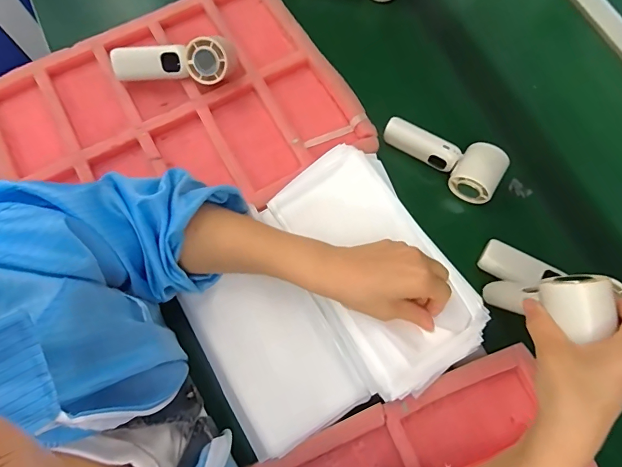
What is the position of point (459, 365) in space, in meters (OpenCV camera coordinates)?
(0.160, 0.142, 0.432)

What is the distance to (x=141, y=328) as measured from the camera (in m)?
0.310

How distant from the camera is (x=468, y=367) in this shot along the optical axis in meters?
0.430

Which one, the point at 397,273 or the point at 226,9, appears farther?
the point at 226,9

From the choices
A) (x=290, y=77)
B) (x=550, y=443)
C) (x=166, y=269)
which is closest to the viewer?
(x=550, y=443)

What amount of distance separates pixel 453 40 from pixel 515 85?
19.5cm

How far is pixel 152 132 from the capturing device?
518mm

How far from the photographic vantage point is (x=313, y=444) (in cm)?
40.7

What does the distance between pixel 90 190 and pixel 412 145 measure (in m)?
0.371

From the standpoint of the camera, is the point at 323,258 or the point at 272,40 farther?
the point at 272,40

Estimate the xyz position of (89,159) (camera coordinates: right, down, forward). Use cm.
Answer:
(-27.7, -9.2, 50.0)

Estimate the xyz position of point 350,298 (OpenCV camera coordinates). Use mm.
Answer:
(35, 58, 360)

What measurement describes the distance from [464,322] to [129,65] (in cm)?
50.7

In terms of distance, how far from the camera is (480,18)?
3.175 feet

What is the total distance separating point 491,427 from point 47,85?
0.697 metres

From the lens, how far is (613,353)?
29.4 cm

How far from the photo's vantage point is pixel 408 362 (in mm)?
395

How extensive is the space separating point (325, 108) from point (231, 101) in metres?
0.127

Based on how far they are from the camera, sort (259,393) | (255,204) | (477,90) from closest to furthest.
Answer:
(259,393) < (255,204) < (477,90)

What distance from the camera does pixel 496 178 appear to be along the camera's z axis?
49.0cm

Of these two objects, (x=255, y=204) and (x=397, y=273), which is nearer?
(x=397, y=273)

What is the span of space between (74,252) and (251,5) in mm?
469

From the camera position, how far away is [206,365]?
0.438 metres
